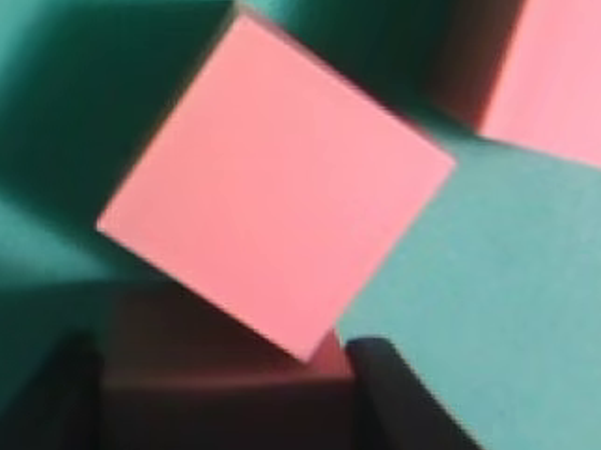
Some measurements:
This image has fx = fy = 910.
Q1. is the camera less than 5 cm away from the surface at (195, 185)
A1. no

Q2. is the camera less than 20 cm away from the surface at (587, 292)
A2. yes

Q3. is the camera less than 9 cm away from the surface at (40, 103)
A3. no

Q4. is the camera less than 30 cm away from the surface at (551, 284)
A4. yes

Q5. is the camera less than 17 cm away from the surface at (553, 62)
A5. yes

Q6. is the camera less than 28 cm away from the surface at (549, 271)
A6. yes

